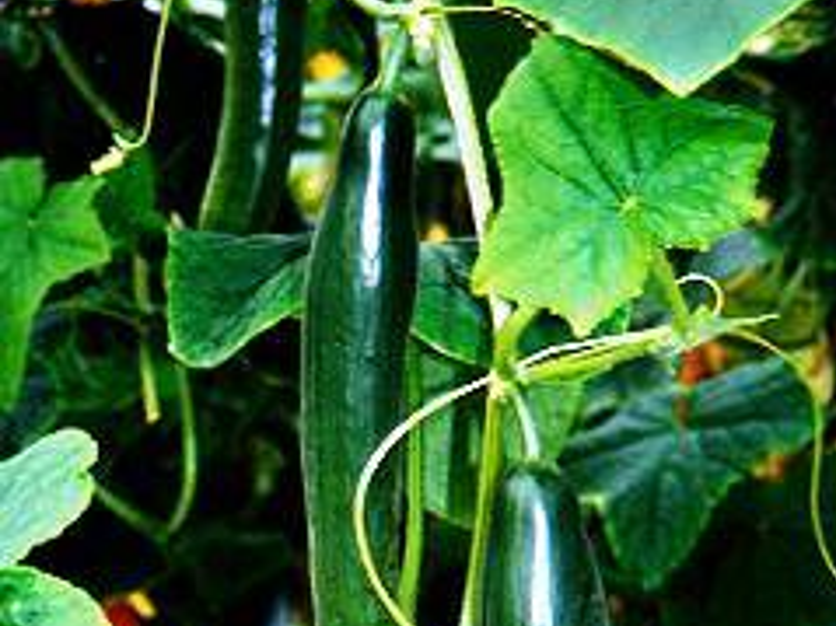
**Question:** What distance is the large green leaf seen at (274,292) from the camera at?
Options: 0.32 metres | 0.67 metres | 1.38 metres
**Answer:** 1.38 metres

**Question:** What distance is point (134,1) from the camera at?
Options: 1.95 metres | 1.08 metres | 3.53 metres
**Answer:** 1.95 metres

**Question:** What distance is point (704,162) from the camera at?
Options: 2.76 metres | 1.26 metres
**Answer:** 1.26 metres

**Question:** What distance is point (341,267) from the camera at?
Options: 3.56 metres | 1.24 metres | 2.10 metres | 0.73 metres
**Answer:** 1.24 metres

